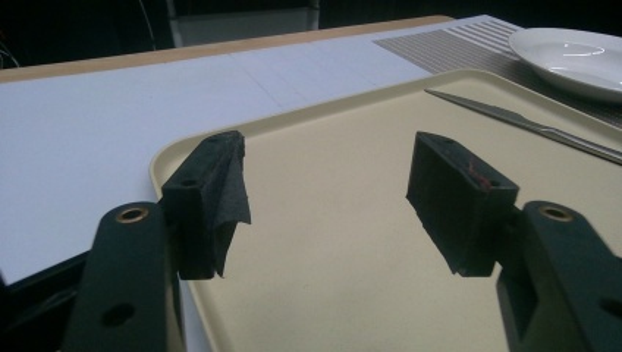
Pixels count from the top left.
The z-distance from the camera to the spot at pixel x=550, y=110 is 32.9 cm.
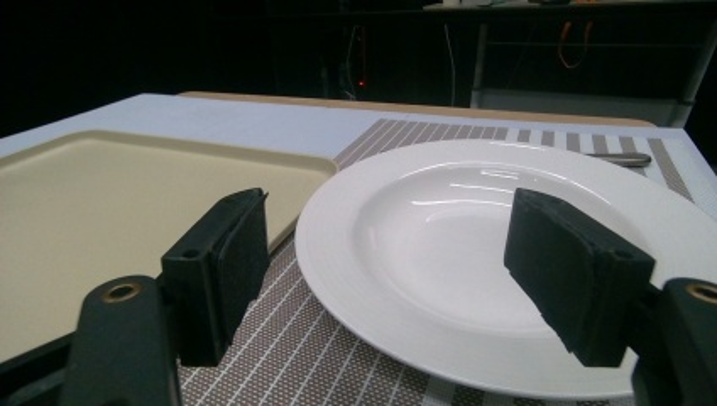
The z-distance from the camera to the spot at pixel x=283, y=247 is 24.7 cm.
